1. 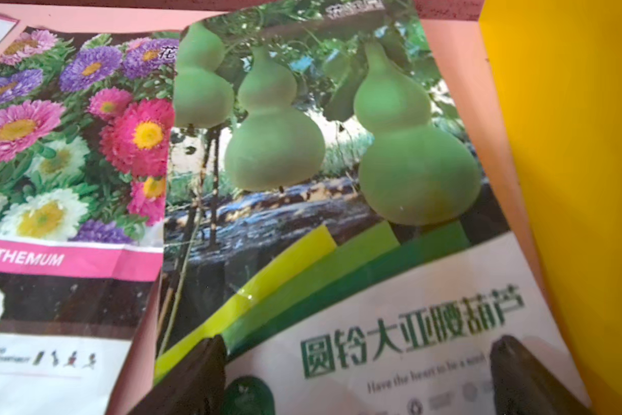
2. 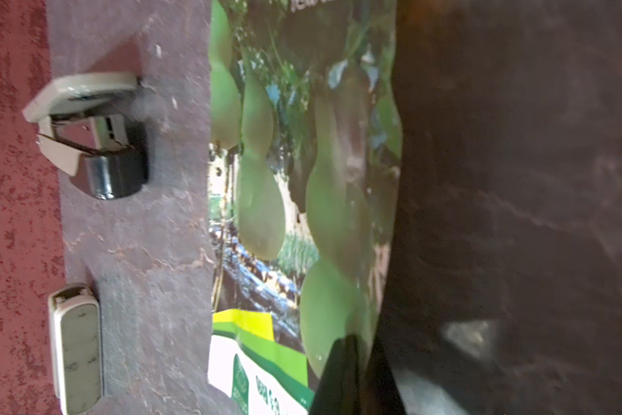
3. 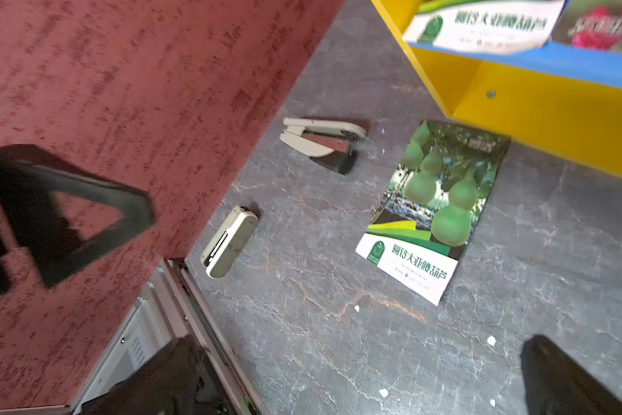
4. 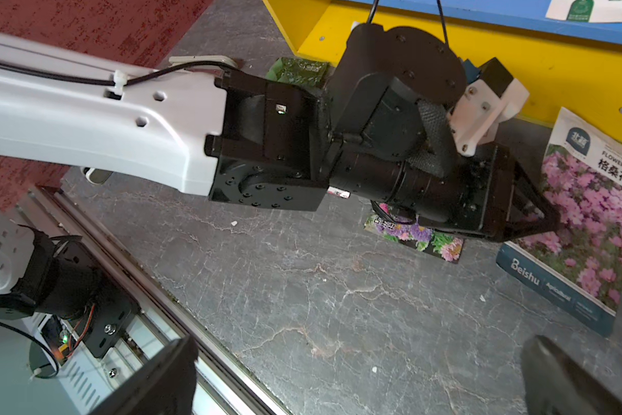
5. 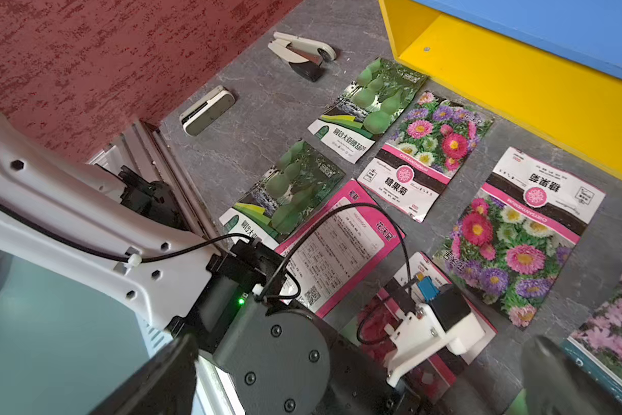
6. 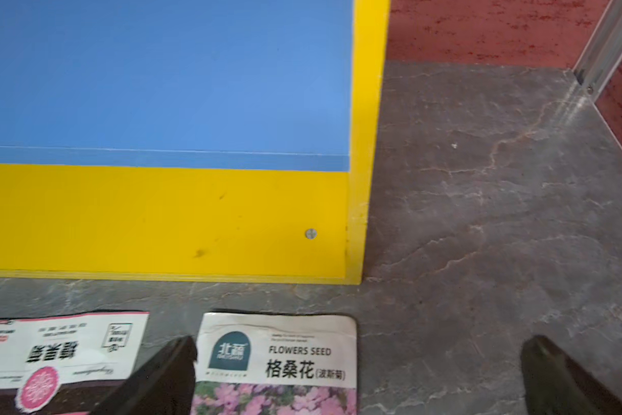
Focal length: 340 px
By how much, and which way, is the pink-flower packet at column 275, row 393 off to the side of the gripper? Maybe 2.0 inches to the left.
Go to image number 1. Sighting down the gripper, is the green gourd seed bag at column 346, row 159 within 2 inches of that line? yes
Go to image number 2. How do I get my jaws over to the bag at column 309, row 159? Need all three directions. It needs 0.5 inches to the left, 1.7 inches up and 1.2 inches forward.
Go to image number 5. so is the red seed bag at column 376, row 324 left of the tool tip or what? no
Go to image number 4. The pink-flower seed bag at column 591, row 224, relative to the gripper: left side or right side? It's right for the pink-flower seed bag at column 591, row 224.
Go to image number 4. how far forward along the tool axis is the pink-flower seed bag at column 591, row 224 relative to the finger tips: Approximately 8.4 inches.
